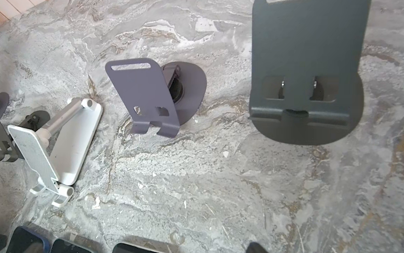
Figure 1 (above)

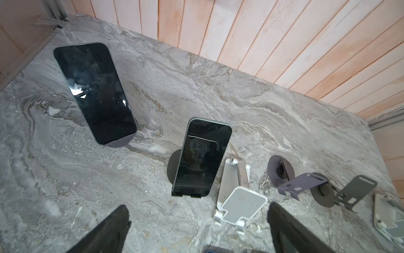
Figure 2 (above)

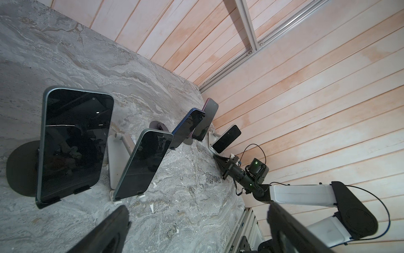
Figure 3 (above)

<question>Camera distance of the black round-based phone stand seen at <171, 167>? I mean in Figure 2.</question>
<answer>31.2 centimeters</answer>
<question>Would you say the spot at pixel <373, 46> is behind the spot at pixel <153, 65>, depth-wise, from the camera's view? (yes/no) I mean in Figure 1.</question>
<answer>yes</answer>
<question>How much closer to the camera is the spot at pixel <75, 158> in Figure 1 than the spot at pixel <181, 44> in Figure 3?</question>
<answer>30.2 centimeters</answer>
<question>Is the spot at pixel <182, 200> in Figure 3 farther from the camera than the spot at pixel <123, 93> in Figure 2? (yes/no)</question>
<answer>yes</answer>
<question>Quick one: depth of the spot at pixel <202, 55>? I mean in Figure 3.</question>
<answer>69.2 centimeters</answer>
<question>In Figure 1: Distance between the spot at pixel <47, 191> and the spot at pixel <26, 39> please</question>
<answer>41.2 centimeters</answer>
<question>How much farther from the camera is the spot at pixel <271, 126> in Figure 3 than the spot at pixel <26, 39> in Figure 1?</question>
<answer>26.7 centimeters</answer>
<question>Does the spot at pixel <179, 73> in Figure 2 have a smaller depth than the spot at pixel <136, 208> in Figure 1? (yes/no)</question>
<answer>no</answer>
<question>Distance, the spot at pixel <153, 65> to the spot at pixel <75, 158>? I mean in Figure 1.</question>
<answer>17.6 centimeters</answer>
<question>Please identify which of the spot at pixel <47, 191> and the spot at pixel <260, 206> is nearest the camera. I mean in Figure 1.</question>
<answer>the spot at pixel <260, 206></answer>
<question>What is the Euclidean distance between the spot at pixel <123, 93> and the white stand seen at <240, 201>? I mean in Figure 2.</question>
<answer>27.7 centimeters</answer>
